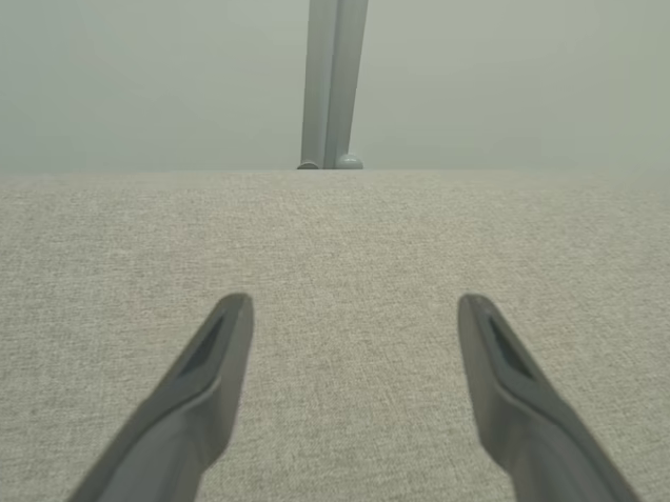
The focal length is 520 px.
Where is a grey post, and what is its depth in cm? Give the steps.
Position in the image: (334, 47)
Endpoints: (306, 42), (361, 46)
Apparent size = sqrt((361 - 306)^2 + (46 - 42)^2) = 55 px
Actual size ≈ 6.6 cm
Depth = focal length * actual size / apparent size = 520 * 6.6 / 55 = 62.4 cm
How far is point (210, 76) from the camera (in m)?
0.597
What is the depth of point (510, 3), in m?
0.629
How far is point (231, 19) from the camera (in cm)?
56.0
